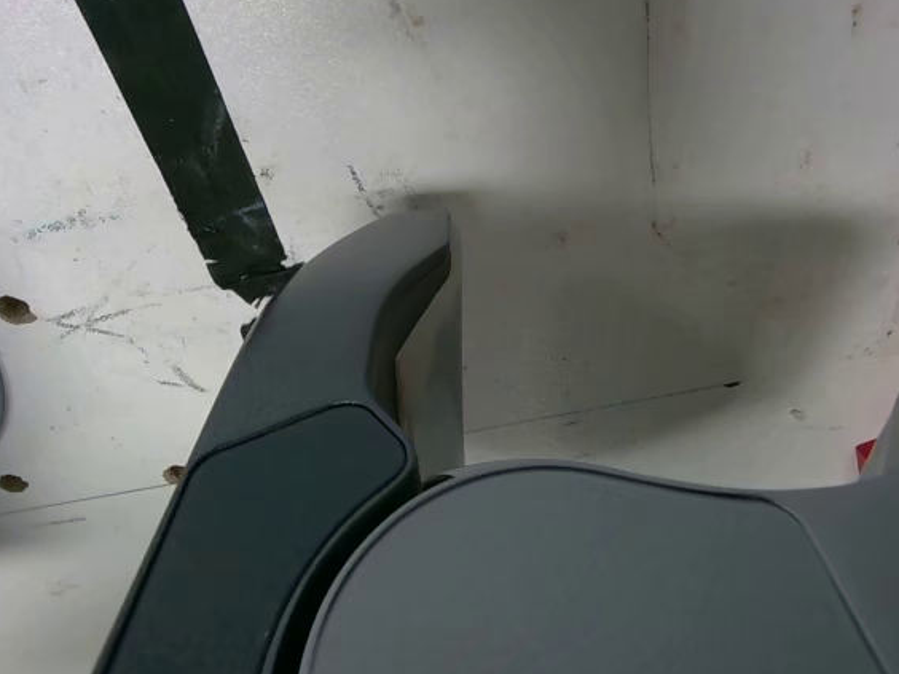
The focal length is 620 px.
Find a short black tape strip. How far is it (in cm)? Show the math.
Position in the image: (172, 107)
Endpoints: (133, 117), (215, 82)
Size in the image = sqrt((215 - 133)^2 + (117 - 82)^2) = 89 px
Real size: about 2.0 cm
Distance = focal length * real size / size in the image = 620 * 2.0 / 89 = 13.9 cm
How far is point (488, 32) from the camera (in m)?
0.127
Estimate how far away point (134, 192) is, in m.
0.141
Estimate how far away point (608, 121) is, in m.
0.140
